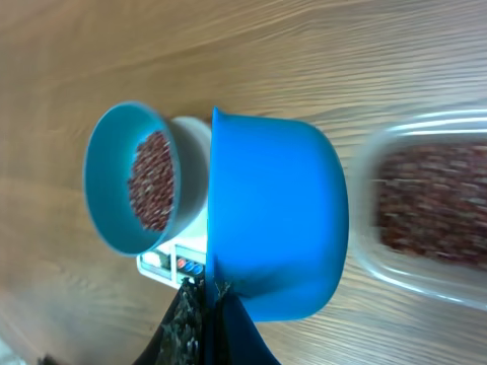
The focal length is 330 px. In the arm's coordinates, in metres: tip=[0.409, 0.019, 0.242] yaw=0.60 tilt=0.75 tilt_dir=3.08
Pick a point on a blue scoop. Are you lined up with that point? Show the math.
Blue scoop: at (277, 224)
Spot straight below the gripper: (374, 224)
Offset right in the picture: about 0.012 m (as if seen from straight overhead; perspective puts the point's pixel left of the landing spot)
Offset up in the picture: about 0.021 m
Picture right, in the arm's axes = (cos(yaw), sin(yaw)) = (cos(0.60), sin(0.60)) = (0.825, 0.565)
Picture up, in the arm's axes = (-sin(yaw), cos(yaw)) = (-0.565, 0.825)
Move = offset right * picture right + offset up * picture up = 0.012 * (0.825, 0.565) + 0.021 * (-0.565, 0.825) = (-0.002, 0.024) m
Goal = tip + move = (0.409, 0.019) + (-0.002, 0.024) = (0.407, 0.043) m
Length of the move = sqrt((-0.002)^2 + 0.024^2) = 0.024 m
Lined up (within 0.02 m)? 0.024 >= 0.02, so no
